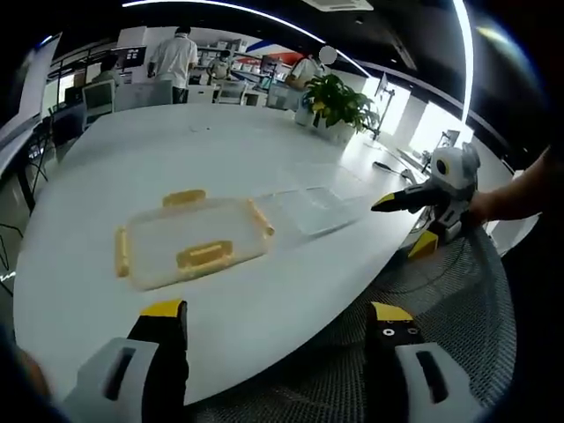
The spot at (171,165) appears at a camera distance of 317 mm.
The camera depth at the spot at (290,333) is 157 mm.
The distance between the camera and the spot at (404,129) comes out to 3437 mm.
The depth of the spot at (191,96) is 2285 mm.
